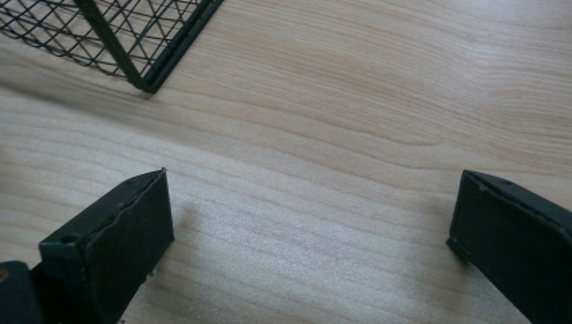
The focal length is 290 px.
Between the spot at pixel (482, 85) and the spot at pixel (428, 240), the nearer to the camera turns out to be the spot at pixel (428, 240).
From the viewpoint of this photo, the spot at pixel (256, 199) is 0.101 m away.
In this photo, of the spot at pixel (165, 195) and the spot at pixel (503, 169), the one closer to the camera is the spot at pixel (165, 195).
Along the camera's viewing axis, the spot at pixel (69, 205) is 0.101 m out.
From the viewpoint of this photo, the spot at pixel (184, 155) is 0.109 m away.
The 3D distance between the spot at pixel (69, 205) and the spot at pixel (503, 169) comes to 0.155 m.
